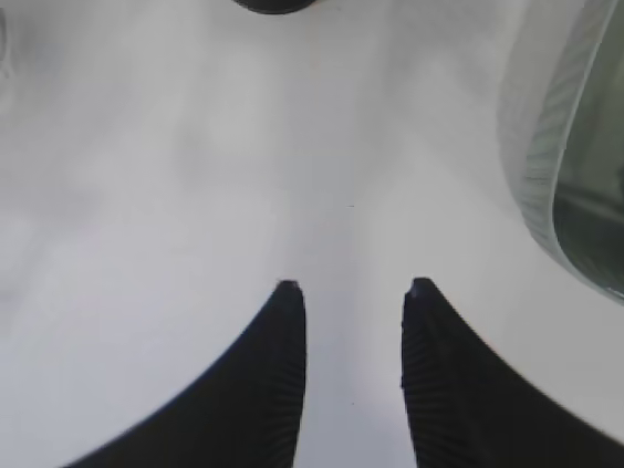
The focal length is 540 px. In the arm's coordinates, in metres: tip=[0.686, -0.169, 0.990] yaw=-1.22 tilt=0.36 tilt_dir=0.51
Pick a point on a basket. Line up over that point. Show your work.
Basket: pixel (552, 158)
Where the gripper would land: (364, 200)
Error right in the picture ≈ 0.080 m
Error up in the picture ≈ 0.027 m
Picture right, in the arm's axes = (cos(yaw), sin(yaw)) = (cos(-1.22), sin(-1.22)) = (0.344, -0.939)
Picture up, in the arm's axes = (-sin(yaw), cos(yaw)) = (0.939, 0.344)
Move = error right × picture right + error up × picture up = 0.080 × (0.344, -0.939) + 0.027 × (0.939, 0.344) = (0.053, -0.066) m
New position = tip + move = (0.686, -0.169) + (0.053, -0.066) = (0.739, -0.235) m
Length of the move = √(0.053² + (-0.066)²) = 0.085 m
Lined up to begin with (within 0.02 m)? 0.085 ≥ 0.02, so no
